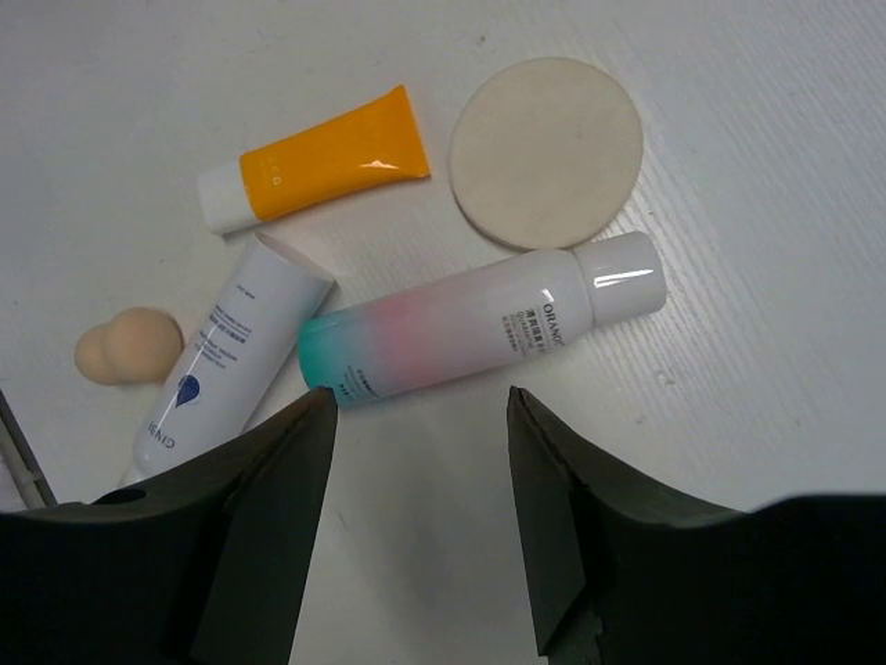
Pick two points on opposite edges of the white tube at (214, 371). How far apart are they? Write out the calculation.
Real size ≈ 4.2 cm
Opposite edges: (182, 352), (259, 399)
Size in the image = √((259 − 182)² + (399 − 352)²) = 90 px
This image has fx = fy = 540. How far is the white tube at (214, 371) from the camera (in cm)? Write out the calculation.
Distance = focal length × real size / size in the image = 540 × 4.2 / 90 = 25.2 cm
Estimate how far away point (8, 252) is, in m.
0.320
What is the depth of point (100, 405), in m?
0.311
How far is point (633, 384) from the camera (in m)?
0.254
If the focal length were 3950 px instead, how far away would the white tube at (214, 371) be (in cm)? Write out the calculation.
Distance = focal length × real size / size in the image = 3950 × 4.2 / 90 = 184.3 cm
